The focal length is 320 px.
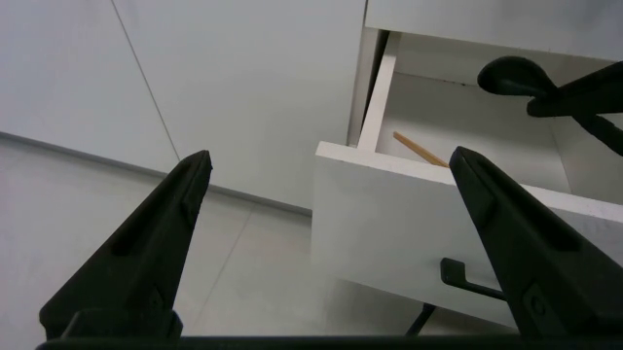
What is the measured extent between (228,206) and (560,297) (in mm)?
818

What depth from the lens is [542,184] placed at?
462mm

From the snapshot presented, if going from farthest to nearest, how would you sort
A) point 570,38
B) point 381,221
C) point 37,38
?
point 37,38, point 570,38, point 381,221

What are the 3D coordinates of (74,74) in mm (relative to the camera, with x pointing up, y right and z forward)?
(206, -465, 618)

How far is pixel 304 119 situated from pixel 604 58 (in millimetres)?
389

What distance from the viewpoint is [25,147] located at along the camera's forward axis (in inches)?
38.77

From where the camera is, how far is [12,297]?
2.317 ft

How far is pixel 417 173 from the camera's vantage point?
0.251 metres

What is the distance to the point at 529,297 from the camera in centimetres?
8.4

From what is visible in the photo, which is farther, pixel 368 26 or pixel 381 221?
pixel 368 26

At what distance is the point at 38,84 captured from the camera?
0.672m

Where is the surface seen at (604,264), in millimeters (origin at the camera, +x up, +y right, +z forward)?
(-21, 71, 74)

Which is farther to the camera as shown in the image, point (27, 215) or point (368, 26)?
point (27, 215)

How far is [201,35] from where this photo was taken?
1.559ft

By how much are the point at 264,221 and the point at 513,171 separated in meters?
0.558

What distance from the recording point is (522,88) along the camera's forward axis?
0.883ft

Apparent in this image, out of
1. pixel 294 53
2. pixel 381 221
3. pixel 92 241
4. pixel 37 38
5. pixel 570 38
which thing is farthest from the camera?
pixel 92 241

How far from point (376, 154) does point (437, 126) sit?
32.2 cm

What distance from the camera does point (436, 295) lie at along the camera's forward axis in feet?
1.226

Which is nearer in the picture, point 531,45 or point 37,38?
point 531,45

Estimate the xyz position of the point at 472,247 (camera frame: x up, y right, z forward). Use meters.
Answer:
(-0.064, 0.152, 0.292)

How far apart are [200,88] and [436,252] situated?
0.459 meters

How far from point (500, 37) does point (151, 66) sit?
20.96 inches
